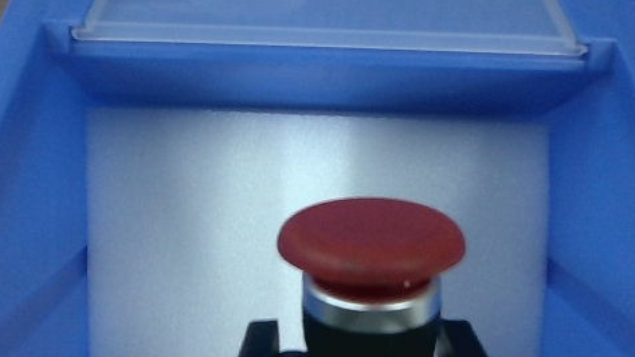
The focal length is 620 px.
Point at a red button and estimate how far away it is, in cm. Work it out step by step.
Position in the image: (367, 247)
Endpoints: (279, 248), (463, 248)
Apparent size = 463 − 279 = 184 px
Physical size ≈ 4.2 cm
Depth = focal length × physical size ÷ apparent size = 620 × 4.2 ÷ 184 = 14.2 cm
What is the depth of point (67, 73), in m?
0.202
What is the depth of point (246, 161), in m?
0.233
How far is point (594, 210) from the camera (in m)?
0.205
